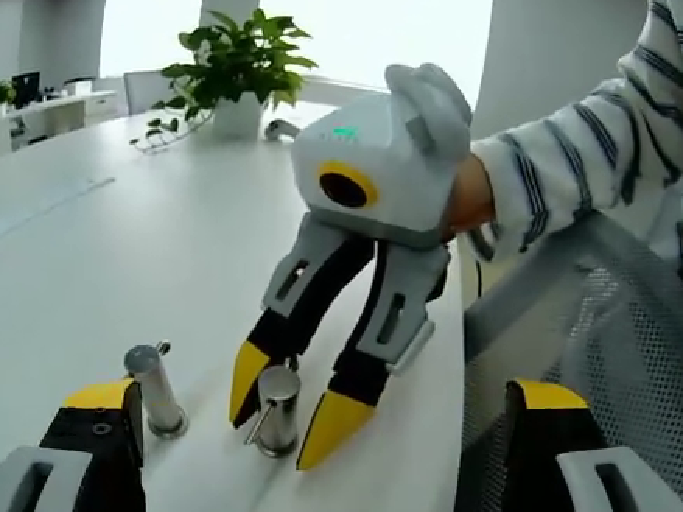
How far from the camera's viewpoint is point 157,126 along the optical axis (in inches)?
24.79

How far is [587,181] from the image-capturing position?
0.629 feet

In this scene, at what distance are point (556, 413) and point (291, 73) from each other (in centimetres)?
98.1

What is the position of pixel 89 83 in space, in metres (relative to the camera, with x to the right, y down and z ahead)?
(-2.842, -1.957, 2.534)

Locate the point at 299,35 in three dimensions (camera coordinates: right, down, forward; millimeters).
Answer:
(-99, -566, 703)

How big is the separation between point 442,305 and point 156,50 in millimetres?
3819

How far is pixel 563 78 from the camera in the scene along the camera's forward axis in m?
1.734

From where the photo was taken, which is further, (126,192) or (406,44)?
(406,44)

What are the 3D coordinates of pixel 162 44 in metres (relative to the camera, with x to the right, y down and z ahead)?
(-1.854, -2.231, 2.560)

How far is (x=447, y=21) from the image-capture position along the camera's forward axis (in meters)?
1.859

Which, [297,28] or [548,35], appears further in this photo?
[548,35]

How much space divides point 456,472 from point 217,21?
3.276 meters

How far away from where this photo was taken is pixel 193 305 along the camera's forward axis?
0.868ft

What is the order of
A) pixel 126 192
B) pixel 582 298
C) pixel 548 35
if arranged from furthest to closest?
pixel 548 35
pixel 126 192
pixel 582 298

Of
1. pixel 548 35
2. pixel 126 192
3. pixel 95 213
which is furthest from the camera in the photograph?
pixel 548 35

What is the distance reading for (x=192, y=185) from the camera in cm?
49.0

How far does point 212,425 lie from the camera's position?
176 millimetres

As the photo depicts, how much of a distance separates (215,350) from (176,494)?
0.117 m

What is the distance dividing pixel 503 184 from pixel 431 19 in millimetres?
2440

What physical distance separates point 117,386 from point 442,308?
29.4 cm

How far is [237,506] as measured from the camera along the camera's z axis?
13.5cm

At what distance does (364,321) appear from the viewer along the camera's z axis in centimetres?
16.5

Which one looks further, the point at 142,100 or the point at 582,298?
the point at 142,100
